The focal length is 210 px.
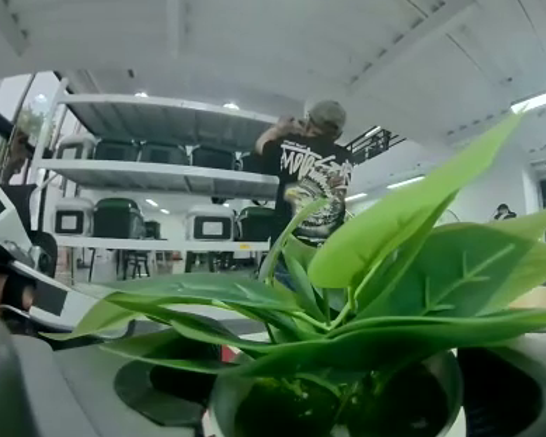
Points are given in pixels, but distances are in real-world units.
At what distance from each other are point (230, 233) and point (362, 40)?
2209mm

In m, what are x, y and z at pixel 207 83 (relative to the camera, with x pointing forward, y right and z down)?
(2.332, -0.850, -1.566)

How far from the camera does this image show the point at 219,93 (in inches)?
97.03

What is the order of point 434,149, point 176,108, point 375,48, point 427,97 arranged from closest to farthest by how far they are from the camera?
point 176,108 → point 375,48 → point 427,97 → point 434,149

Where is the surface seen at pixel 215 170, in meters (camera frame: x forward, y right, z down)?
(1.327, -0.360, -0.290)

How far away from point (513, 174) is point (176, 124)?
486.2cm

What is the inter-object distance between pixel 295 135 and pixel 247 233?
0.77 meters

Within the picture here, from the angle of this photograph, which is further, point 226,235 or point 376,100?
point 376,100

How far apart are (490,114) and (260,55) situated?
3362 millimetres

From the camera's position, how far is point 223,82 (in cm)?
231.9

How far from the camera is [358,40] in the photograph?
5.381 feet

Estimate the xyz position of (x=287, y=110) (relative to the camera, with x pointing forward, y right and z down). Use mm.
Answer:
(2578, 129, -1387)

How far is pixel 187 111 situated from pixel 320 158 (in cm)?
103.2

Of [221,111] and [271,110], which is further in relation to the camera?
[271,110]

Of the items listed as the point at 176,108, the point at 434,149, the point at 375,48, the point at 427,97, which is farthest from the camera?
the point at 434,149

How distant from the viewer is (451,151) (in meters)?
2.77

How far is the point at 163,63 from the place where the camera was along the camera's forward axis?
2.05 meters

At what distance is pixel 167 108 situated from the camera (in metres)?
1.35

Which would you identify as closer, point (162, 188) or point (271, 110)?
point (162, 188)

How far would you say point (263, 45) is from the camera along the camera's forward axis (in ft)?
6.28

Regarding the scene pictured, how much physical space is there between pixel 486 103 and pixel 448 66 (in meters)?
1.03

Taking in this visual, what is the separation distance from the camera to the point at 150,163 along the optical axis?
1.24 m

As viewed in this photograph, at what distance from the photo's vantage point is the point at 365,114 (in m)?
2.47
